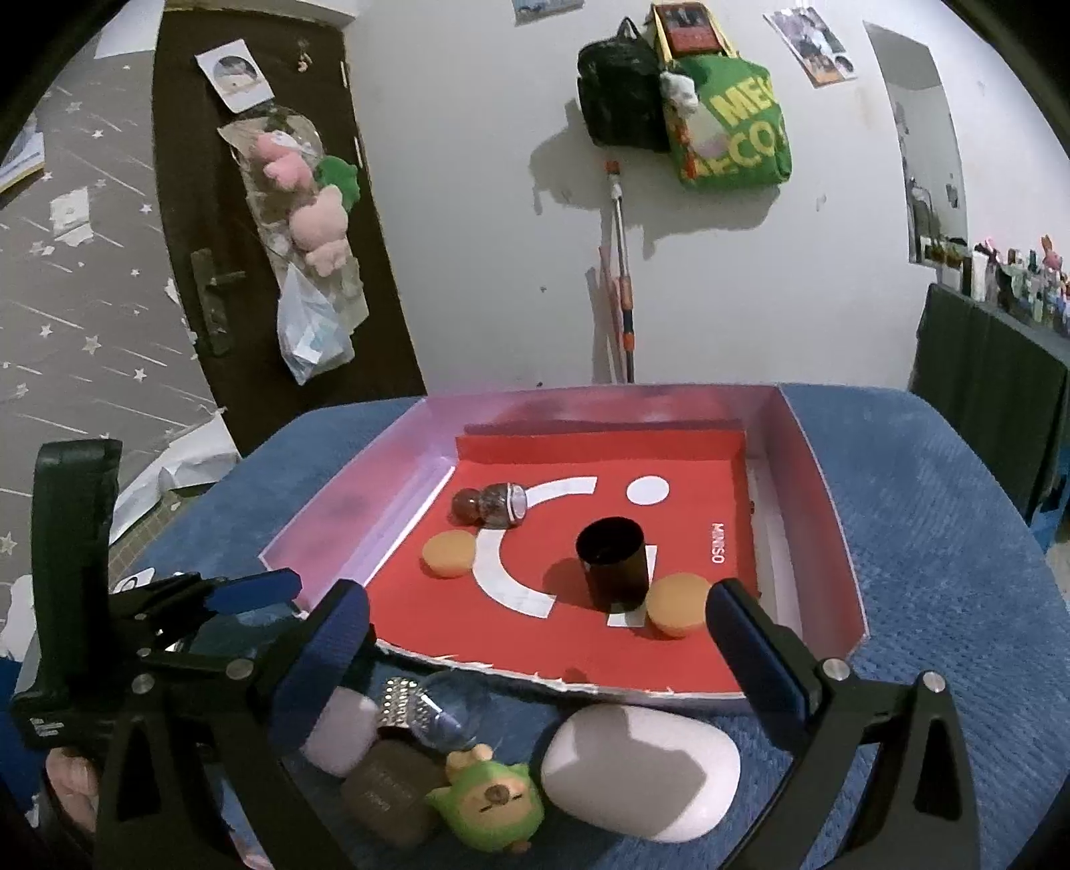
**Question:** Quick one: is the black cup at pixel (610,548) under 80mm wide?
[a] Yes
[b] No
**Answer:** a

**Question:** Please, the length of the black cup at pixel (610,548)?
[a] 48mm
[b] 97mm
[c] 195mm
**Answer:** a

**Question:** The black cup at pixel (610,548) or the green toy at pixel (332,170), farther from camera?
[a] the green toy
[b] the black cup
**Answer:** a

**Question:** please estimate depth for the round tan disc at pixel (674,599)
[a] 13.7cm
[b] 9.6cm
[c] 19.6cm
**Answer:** c

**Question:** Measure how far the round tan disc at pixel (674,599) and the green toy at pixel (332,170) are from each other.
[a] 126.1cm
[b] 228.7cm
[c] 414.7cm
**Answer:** a

